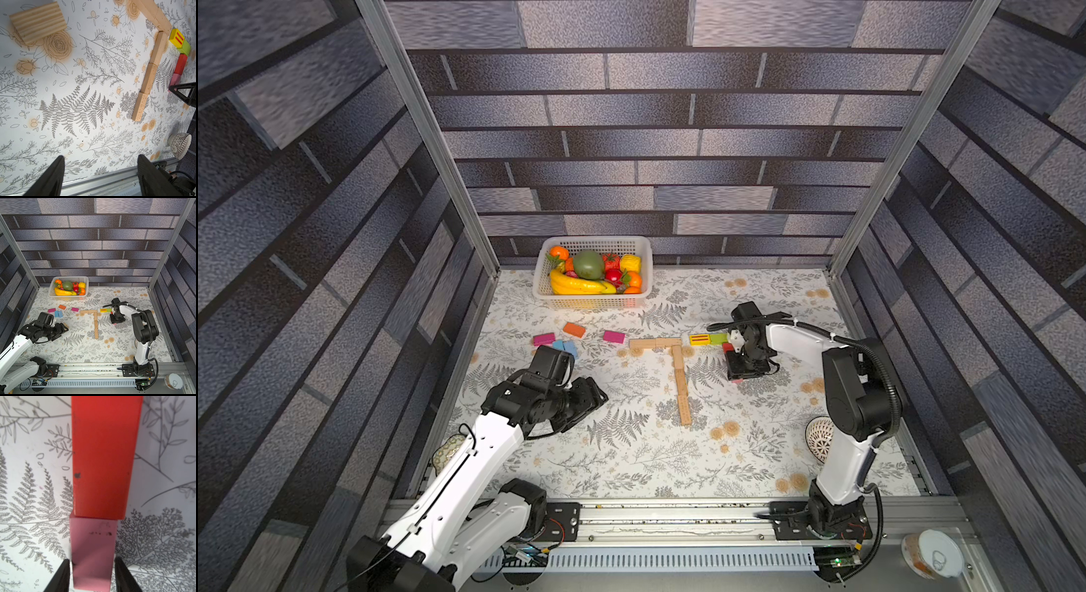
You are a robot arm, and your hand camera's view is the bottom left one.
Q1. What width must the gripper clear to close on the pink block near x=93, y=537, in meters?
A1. 0.029

